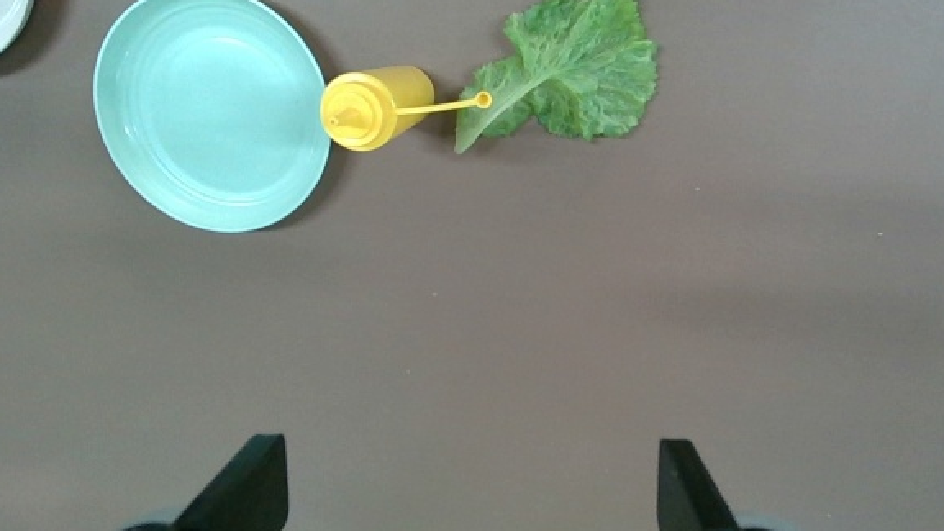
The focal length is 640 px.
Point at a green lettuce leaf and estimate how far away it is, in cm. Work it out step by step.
Position in the image: (579, 72)
Opposite edges: (474, 76), (655, 59)
Span in the image = √((655 − 474)² + (76 − 59)²) = 182 px
True span ≈ 14.0 cm
Distance from the camera = focal length × true span ÷ span in the image = 640 × 14.0 ÷ 182 = 49.2 cm
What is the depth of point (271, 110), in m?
0.526
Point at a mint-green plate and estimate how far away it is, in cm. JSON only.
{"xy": [208, 87], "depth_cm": 52.5}
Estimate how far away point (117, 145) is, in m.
0.527
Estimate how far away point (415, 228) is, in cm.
55.1
